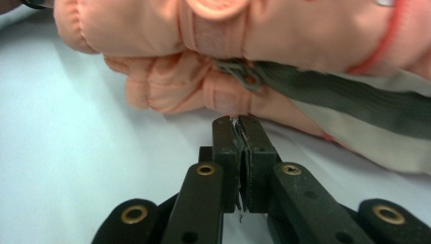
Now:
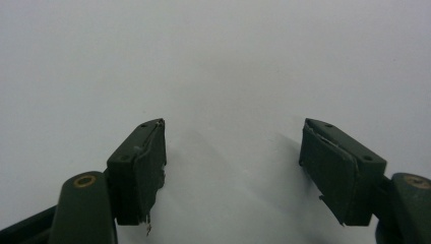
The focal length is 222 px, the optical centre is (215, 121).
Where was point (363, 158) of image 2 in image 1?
on the gripper
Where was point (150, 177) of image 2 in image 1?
on the gripper
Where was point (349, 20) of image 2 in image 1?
out of view
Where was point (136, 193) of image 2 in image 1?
on the gripper
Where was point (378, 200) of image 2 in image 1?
on the gripper
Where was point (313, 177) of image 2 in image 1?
on the gripper
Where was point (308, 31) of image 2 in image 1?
out of view
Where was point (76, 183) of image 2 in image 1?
on the gripper
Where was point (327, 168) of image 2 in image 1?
on the gripper
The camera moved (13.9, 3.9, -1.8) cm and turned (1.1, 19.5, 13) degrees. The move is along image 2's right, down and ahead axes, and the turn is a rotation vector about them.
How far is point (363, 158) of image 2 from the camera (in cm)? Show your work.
Same point in image 1: it moves with the camera, so can't triangulate
Depth by eye ≈ 6.3 cm
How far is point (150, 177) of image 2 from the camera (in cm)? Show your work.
Same point in image 1: it moves with the camera, so can't triangulate
Depth by eye ≈ 7.3 cm
